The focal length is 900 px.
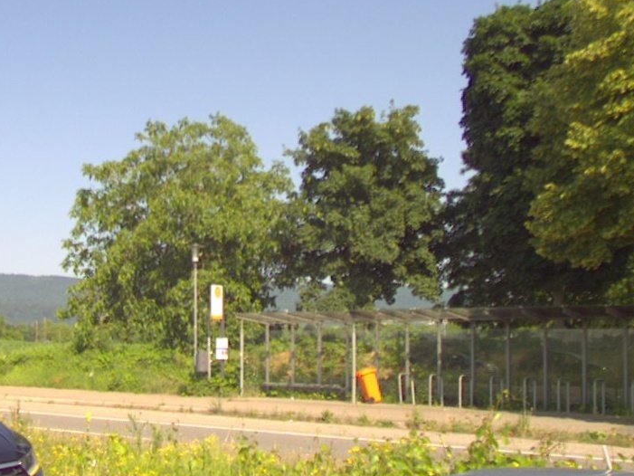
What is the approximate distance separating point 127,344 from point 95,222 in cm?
592

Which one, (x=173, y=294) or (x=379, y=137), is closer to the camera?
(x=379, y=137)

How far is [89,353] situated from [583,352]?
666 inches

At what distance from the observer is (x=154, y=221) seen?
3360cm

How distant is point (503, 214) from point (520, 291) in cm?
649

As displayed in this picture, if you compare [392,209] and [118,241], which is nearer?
[392,209]

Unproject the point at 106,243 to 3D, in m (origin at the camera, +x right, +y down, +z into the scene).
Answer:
(-8.87, 0.20, 37.59)

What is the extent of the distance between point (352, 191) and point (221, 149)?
206 inches

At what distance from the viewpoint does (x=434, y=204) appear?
108ft

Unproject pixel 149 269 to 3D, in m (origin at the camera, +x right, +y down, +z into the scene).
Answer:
(-6.58, 1.16, 35.35)

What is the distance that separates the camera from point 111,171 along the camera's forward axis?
36.3m

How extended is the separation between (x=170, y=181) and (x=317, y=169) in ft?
19.4

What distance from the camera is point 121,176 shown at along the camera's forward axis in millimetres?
35229

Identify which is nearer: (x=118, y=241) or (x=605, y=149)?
(x=605, y=149)

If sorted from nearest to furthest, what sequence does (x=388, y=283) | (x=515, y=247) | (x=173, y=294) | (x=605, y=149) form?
(x=605, y=149) < (x=515, y=247) < (x=388, y=283) < (x=173, y=294)

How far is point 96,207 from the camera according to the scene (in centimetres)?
3568

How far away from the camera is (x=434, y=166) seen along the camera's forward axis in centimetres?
3449

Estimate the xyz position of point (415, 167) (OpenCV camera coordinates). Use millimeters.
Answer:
(3326, -2376, 33704)

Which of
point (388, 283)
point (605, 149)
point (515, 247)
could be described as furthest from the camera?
point (388, 283)

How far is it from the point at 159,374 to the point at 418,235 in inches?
433

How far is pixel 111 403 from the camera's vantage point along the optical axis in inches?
1005

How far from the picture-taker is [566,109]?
22.7 metres

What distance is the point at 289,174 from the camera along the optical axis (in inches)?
1576
